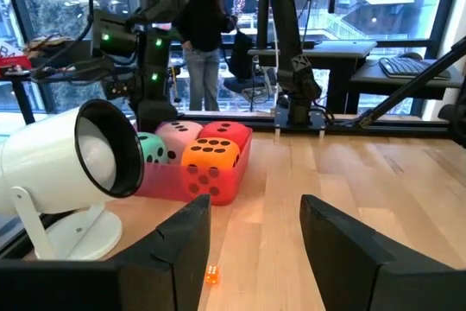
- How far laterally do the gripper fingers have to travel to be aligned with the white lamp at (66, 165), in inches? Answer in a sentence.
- The horizontal offset in the image from the tool tip to the white lamp at (66, 165) is 6.5 inches left.
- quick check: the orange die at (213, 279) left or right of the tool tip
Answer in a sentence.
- In this image, the orange die at (213, 279) sits on the gripper's left.
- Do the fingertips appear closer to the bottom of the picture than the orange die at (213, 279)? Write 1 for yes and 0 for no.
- 0.
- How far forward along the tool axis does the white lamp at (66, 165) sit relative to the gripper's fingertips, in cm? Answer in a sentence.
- Depth-wise, along the approach, the white lamp at (66, 165) lies in front of the fingers by 15.0 centimeters.
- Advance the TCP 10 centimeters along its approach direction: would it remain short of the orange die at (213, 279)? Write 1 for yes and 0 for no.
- 1
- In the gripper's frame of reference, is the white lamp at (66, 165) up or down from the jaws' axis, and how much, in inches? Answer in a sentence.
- The up/down move of the end effector in its own frame that lines it up with the white lamp at (66, 165) is 1.6 inches down.
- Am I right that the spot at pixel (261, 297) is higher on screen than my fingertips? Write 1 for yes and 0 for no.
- 0.
